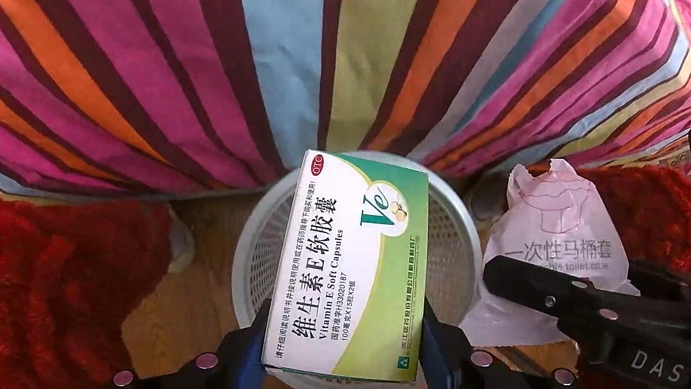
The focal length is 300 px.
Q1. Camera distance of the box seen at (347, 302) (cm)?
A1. 9.4 centimetres from the camera.

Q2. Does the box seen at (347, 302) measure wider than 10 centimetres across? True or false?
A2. False

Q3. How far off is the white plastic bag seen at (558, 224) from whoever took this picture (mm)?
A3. Its depth is about 108 millimetres.

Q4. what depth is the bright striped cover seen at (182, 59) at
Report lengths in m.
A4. The camera is 0.096 metres from the bright striped cover seen at (182, 59).

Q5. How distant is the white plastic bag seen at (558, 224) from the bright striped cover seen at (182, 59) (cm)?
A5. Roughly 18.2 centimetres.

